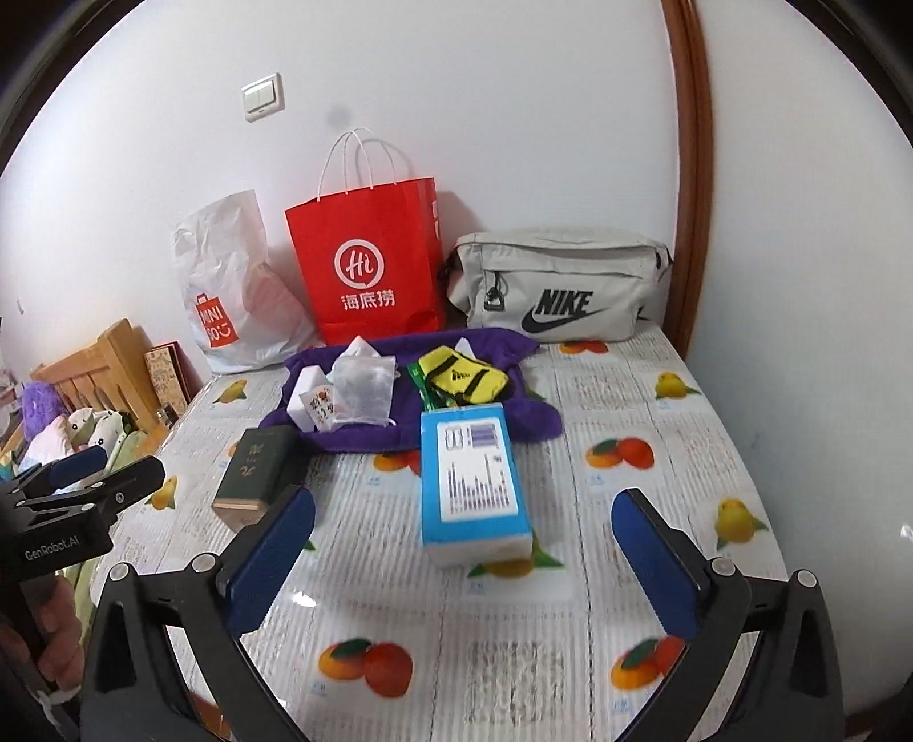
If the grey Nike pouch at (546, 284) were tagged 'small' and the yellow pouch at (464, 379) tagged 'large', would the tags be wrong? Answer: Yes
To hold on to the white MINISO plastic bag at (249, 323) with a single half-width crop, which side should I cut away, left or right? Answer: Right
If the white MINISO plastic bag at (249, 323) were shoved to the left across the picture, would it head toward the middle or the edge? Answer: The edge
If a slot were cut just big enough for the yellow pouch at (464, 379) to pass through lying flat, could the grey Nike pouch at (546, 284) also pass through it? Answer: No
